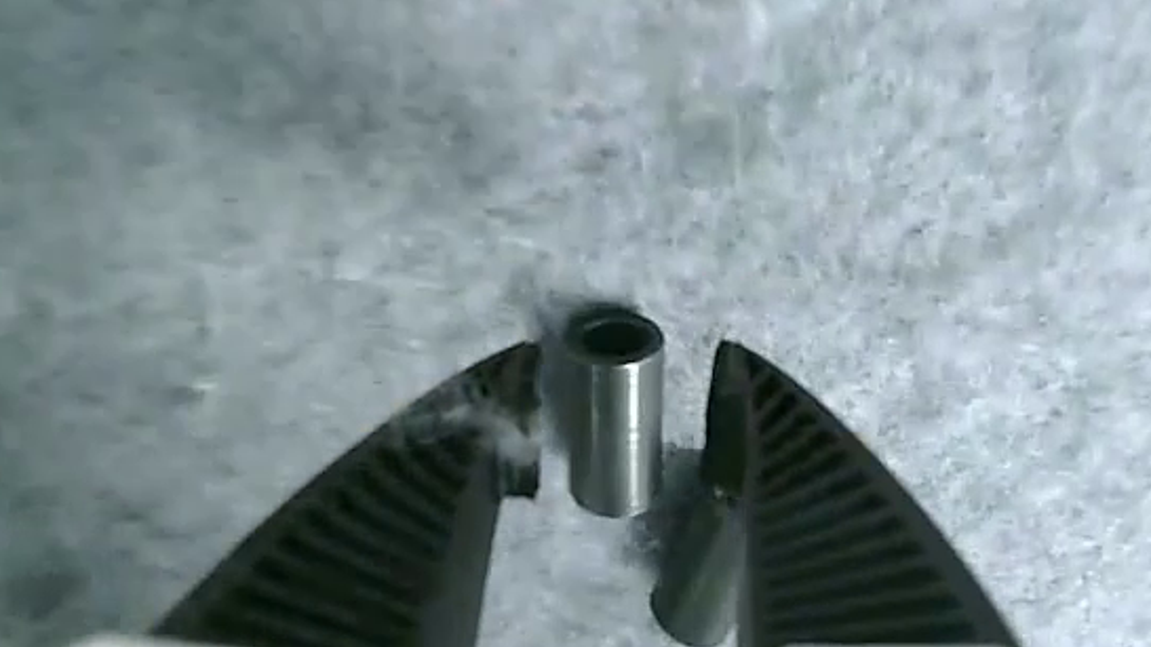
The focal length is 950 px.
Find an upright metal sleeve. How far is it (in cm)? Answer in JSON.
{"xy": [614, 407], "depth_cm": 16.9}
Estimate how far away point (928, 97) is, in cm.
16.1
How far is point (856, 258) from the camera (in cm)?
17.1
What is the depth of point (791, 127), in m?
0.163
